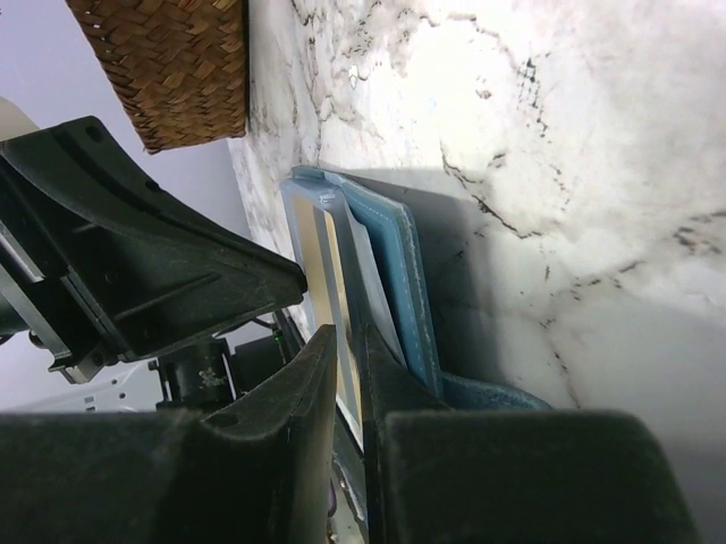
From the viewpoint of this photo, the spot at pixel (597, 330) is 6.3 cm away.
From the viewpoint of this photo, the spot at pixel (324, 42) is 13.7 cm away.
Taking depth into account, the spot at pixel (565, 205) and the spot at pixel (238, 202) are 71.7 cm apart.
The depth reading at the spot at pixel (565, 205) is 6.2 cm.
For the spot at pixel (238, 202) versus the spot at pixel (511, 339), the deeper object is the spot at pixel (238, 202).
